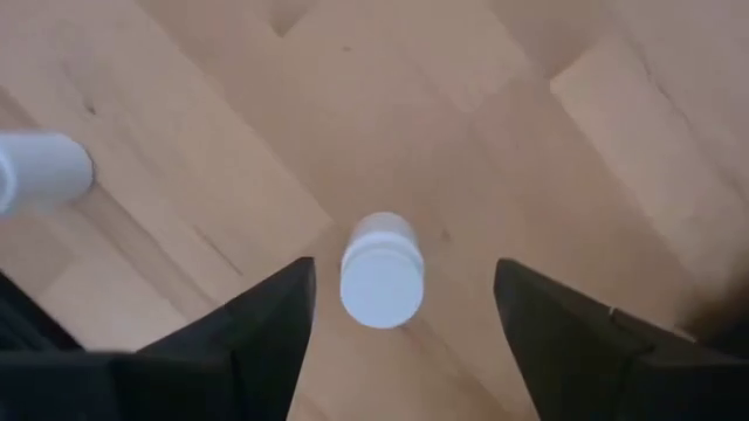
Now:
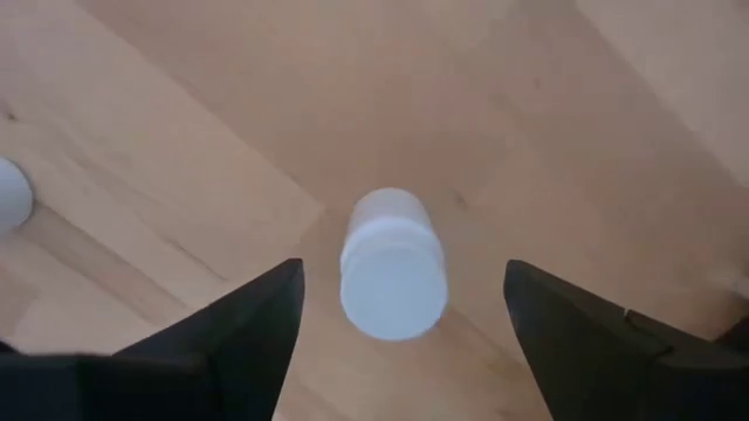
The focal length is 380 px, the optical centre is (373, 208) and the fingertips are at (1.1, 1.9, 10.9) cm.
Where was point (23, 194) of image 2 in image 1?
[85, 173]
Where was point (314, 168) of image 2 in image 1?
[328, 188]
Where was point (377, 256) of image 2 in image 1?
[374, 258]
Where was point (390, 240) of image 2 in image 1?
[385, 248]
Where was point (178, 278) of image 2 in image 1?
[201, 268]
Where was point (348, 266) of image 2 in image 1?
[350, 263]
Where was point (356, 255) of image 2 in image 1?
[356, 257]
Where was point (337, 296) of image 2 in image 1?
[337, 288]
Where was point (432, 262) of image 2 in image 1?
[415, 270]
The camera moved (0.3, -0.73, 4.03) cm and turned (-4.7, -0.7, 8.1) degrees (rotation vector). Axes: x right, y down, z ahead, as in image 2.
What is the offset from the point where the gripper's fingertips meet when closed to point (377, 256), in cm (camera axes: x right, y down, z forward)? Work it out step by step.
In image 1: (374, 258)
Lens distortion: small
Corrected for the turn = (374, 258) rotated by (4.7, 0.7, -8.1) degrees = (383, 226)
Shift in y = 226 - 256 = -30 px
Pixels from centre = 226 - 208 = 18 px
Depth = (focal length * move down - pixels from centre * move ahead) / shift = (380 * (-0.73) - 18 * 4.03) / (-30) = (-277.4 - 72.54) / (-30) = -349.94 / (-30) = 11.7 cm
Right of the camera = (x - centre x) * depth / focal length = (377 - 373) * 11.7 / 380 = 0.1 cm
Down from the camera = (y - centre y) * depth / focal length = (256 - 208) * 11.7 / 380 = 1.5 cm
From the fingertips = (right, down, depth) - fingertips = (0.1, 1.5, 11.7) - (1.1, 1.9, 10.9) = (-1.0, -0.4, 0.8) cm
Would closing now pinch that exact spot? maybe
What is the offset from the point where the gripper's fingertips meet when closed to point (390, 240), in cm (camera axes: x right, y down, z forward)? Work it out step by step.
In image 1: (385, 248)
Lens distortion: small
Corrected for the turn = (385, 248) rotated by (4.7, 0.7, -8.1) degrees = (393, 214)
Shift in y = 214 - 240 = -26 px
Pixels from centre = 214 - 208 = 6 px
Depth = (focal length * move down - pixels from centre * move ahead) / shift = (380 * (-0.73) - 6 * 4.03) / (-26) = (-277.4 - 24.18) / (-26) = -301.58 / (-26) = 11.6 cm
Right of the camera = (x - centre x) * depth / focal length = (390 - 373) * 11.6 / 380 = 0.5 cm
Down from the camera = (y - centre y) * depth / focal length = (240 - 208) * 11.6 / 380 = 1.0 cm
From the fingertips = (right, down, depth) - fingertips = (0.5, 1.0, 11.6) - (1.1, 1.9, 10.9) = (-0.6, -0.9, 0.7) cm
Would closing now pinch that exact spot? maybe
